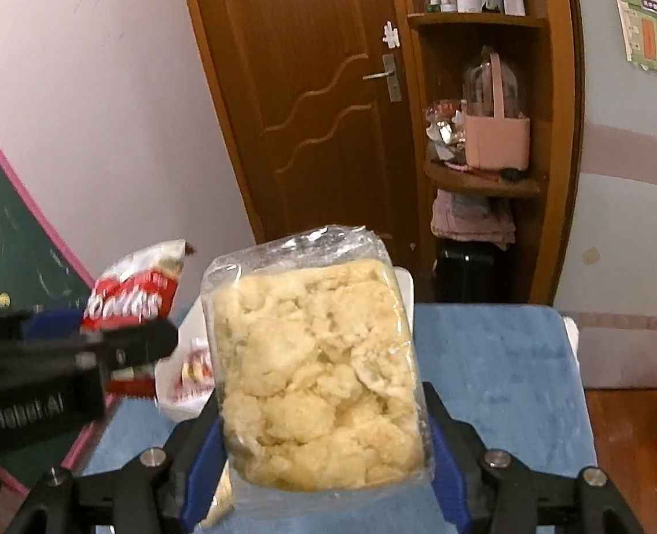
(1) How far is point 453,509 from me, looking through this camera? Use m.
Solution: 0.06 metres
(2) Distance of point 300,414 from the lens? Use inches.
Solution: 3 inches
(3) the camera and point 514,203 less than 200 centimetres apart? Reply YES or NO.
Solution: YES
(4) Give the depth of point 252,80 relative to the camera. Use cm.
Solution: 135 centimetres
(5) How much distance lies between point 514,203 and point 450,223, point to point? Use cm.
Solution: 23 centimetres
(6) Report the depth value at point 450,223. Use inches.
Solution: 43 inches
